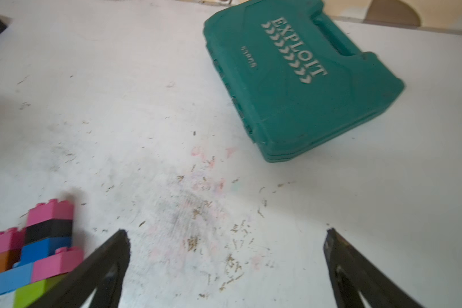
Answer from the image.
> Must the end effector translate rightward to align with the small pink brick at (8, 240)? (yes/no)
No
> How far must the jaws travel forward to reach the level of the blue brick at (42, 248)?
3.1 in
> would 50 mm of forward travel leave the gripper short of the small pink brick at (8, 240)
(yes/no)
Yes
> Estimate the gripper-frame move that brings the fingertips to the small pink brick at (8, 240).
10.5 in to the left, 4.8 in down, 3.4 in forward
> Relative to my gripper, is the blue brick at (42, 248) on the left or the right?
Left
